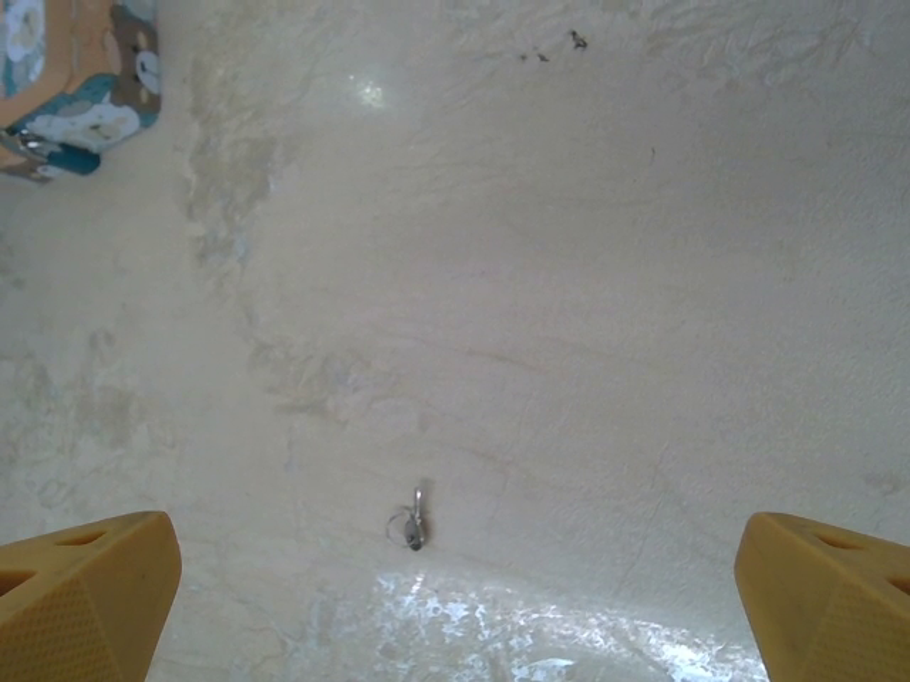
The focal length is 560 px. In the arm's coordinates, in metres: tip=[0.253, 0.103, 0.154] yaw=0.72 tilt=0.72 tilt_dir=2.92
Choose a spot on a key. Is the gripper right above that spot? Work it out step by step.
Key: at (414, 524)
Spot straight below the gripper: (625, 452)
Offset right in the picture: about -0.099 m
Offset up in the picture: about -0.039 m
Picture right, in the arm's axes = (cos(yaw), sin(yaw)) = (cos(0.72), sin(0.72)) = (0.752, 0.659)
Picture up, in the arm's axes = (-sin(yaw), cos(yaw)) = (-0.659, 0.752)
Move = offset right * picture right + offset up * picture up = -0.099 * (0.752, 0.659) + (-0.039) * (-0.659, 0.752) = (-0.049, -0.095) m
Target = tip + move = (0.253, 0.103) + (-0.049, -0.095) = (0.204, 0.008) m
Distance to move = sqrt((-0.049)^2 + (-0.095)^2) = 0.107 m
Lined up (within 0.02 m)? 0.107 >= 0.02, so no
